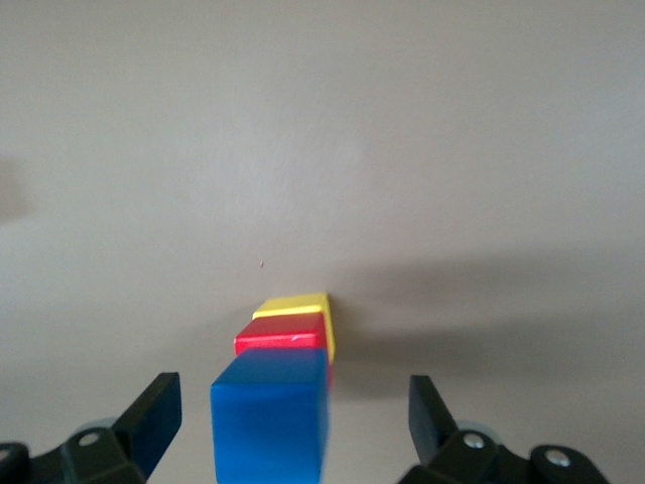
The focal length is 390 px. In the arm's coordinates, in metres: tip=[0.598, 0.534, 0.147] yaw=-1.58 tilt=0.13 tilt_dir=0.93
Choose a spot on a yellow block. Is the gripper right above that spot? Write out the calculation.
Yellow block: pixel (295, 304)
Where the gripper would land: (303, 376)
Offset right in the image ≈ -0.022 m
Offset up in the image ≈ 0.011 m
Image right, in the arm's axes = (cos(yaw), sin(yaw)) = (cos(-1.58), sin(-1.58)) = (-0.009, -1.000)
Image up, in the arm's axes = (-sin(yaw), cos(yaw)) = (1.000, -0.009)
Move = offset right × image right + offset up × image up = -0.022 × (-0.009, -1.000) + 0.011 × (1.000, -0.009) = (0.011, 0.022) m
Goal = tip + move = (0.598, 0.534) + (0.011, 0.022) = (0.609, 0.556) m
Length of the move = √(0.011² + 0.022²) = 0.025 m
Lined up (within 0.02 m)? 0.025 ≥ 0.02, so no
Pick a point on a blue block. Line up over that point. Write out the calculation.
Blue block: pixel (269, 413)
Where the gripper would land: (303, 376)
Offset right in the image ≈ -0.013 m
Offset up in the image ≈ -0.013 m
Image right, in the arm's axes = (cos(yaw), sin(yaw)) = (cos(-1.58), sin(-1.58)) = (-0.009, -1.000)
Image up, in the arm's axes = (-sin(yaw), cos(yaw)) = (1.000, -0.009)
Move = offset right × image right + offset up × image up = -0.013 × (-0.009, -1.000) + (-0.013) × (1.000, -0.009) = (-0.013, 0.013) m
Goal = tip + move = (0.598, 0.534) + (-0.013, 0.013) = (0.585, 0.547) m
Length of the move = √((-0.013)² + 0.013²) = 0.018 m
Already lined up (within 0.02 m)? 0.018 < 0.02, so yes
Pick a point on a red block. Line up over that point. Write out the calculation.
Red block: pixel (282, 332)
Where the gripper would land: (303, 376)
Offset right in the image ≈ -0.019 m
Offset up in the image ≈ 0.007 m
Image right, in the arm's axes = (cos(yaw), sin(yaw)) = (cos(-1.58), sin(-1.58)) = (-0.009, -1.000)
Image up, in the arm's axes = (-sin(yaw), cos(yaw)) = (1.000, -0.009)
Move = offset right × image right + offset up × image up = -0.019 × (-0.009, -1.000) + 0.007 × (1.000, -0.009) = (0.007, 0.019) m
Goal = tip + move = (0.598, 0.534) + (0.007, 0.019) = (0.605, 0.553) m
Length of the move = √(0.007² + 0.019²) = 0.02025 m
Already lined up (within 0.02 m)? 0.02025 ≥ 0.02, so no
